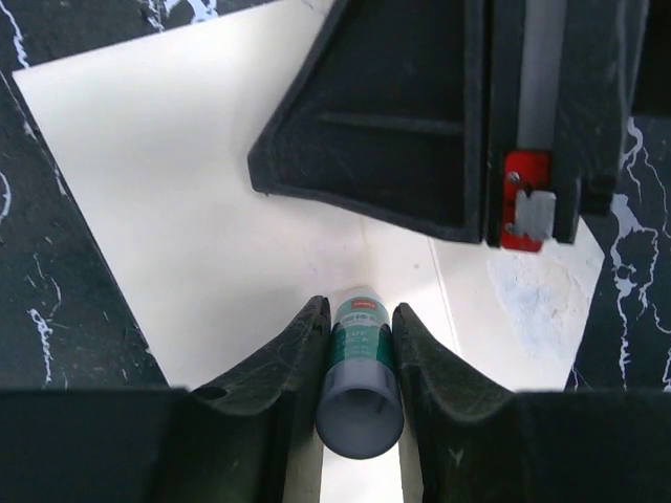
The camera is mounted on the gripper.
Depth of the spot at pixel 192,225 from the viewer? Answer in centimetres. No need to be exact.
16
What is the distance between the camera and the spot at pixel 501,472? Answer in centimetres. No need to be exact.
4
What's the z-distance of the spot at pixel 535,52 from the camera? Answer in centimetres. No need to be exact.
7
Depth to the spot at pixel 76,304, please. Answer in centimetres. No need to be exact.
16
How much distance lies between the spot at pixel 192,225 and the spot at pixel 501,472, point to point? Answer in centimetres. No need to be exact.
14
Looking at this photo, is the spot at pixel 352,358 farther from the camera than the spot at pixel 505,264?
No
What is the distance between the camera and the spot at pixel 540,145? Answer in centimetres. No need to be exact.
8
